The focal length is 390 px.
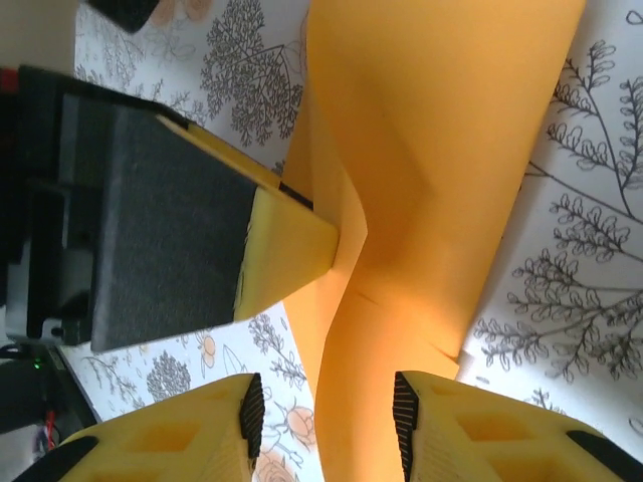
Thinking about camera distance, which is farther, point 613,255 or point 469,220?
point 469,220

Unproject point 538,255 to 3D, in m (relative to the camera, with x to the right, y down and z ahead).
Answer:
(0.059, 0.004, 0.107)

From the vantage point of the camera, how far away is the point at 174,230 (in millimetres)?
92

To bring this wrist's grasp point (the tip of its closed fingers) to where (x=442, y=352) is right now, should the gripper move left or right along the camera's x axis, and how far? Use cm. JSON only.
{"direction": "right", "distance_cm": 3.6}

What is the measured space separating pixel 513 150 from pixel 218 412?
9.9 cm

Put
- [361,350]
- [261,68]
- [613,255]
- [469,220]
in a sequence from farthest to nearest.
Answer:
[261,68] → [361,350] → [469,220] → [613,255]

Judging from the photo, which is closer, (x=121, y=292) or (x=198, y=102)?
(x=121, y=292)

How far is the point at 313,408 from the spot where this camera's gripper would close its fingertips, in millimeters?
80

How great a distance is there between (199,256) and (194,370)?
0.505 ft

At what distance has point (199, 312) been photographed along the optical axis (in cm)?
9.8

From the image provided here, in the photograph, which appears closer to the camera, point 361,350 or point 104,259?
point 104,259

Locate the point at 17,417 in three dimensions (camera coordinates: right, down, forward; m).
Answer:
(-0.276, 0.159, 0.349)

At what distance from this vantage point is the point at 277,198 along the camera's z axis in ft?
0.33

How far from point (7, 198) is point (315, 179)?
86 mm

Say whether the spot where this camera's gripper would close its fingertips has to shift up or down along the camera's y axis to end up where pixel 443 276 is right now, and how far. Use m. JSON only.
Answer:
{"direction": "up", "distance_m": 0.024}

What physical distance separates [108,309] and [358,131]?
0.10m

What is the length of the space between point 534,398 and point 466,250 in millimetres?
45

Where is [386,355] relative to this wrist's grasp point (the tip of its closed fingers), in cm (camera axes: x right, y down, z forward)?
(2.1, 0.5, 4.6)

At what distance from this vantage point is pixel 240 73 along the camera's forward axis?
188mm

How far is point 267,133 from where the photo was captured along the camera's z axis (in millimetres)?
177

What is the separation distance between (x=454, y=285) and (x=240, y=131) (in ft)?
0.41

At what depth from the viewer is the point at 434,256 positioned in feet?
0.41

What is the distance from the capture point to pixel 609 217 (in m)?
0.10

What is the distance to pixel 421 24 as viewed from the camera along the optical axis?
124 mm

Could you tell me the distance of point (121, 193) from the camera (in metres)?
0.09

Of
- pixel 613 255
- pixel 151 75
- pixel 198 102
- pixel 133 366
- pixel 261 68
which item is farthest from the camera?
pixel 133 366

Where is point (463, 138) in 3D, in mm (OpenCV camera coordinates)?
(42, -31, 117)
